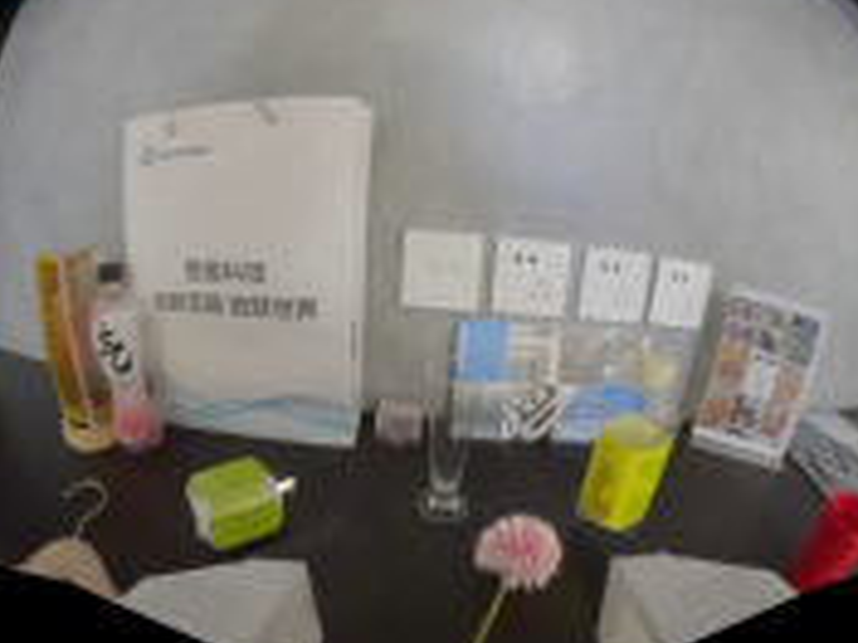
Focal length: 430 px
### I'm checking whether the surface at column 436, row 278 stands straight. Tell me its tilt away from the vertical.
0 degrees

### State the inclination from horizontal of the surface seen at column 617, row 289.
89 degrees

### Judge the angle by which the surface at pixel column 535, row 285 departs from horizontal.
89 degrees

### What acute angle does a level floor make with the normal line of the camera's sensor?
18 degrees

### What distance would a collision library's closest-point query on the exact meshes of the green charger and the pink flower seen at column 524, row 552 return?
14.5 centimeters

